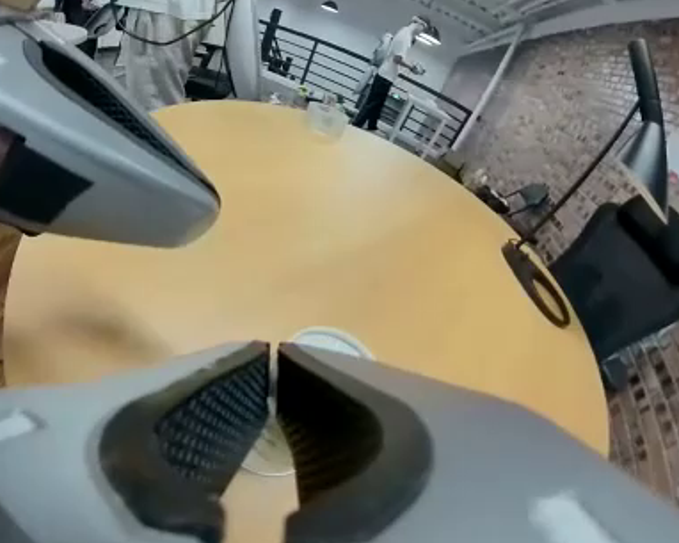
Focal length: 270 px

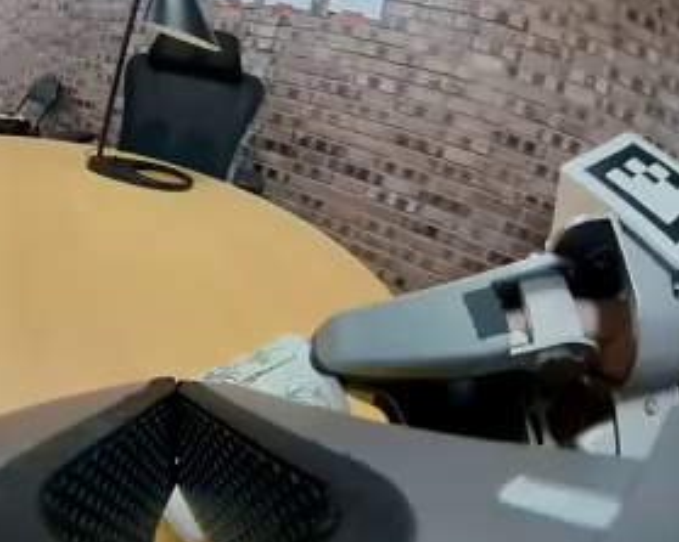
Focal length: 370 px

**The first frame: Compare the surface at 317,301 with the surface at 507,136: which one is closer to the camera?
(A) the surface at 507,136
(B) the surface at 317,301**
(B) the surface at 317,301

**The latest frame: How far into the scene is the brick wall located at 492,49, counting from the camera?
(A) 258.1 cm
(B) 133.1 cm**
(B) 133.1 cm

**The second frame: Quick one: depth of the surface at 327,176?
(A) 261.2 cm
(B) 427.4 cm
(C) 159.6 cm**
(C) 159.6 cm

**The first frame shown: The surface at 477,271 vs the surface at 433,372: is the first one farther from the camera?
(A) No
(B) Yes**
(B) Yes

